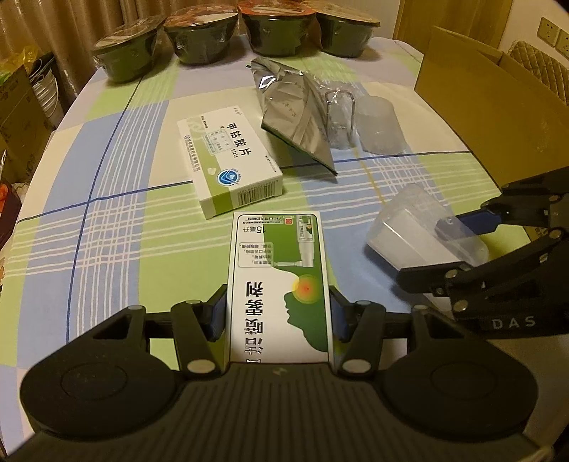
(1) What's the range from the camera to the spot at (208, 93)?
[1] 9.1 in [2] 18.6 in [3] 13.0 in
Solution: [3]
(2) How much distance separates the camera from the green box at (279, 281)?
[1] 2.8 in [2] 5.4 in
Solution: [2]
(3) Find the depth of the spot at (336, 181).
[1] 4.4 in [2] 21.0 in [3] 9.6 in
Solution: [3]
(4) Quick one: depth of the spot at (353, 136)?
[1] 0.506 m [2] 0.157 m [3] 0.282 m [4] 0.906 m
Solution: [3]
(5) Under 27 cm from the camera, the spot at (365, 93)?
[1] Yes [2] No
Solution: [2]
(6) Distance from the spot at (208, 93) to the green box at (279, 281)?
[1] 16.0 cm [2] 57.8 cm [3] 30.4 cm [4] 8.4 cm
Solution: [3]
